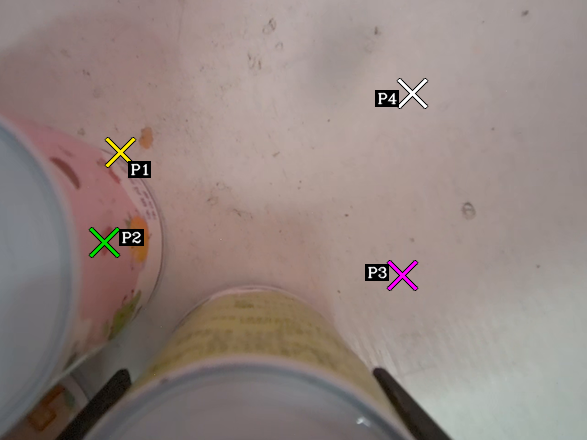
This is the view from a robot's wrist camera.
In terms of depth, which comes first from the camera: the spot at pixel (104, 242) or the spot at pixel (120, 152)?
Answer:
spot at pixel (104, 242)
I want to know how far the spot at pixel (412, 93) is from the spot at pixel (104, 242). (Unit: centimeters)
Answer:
11.8
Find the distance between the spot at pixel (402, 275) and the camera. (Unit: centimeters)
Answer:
12.7
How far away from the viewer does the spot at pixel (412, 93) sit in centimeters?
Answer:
12.6
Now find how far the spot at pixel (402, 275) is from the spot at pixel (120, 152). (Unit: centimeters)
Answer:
11.9
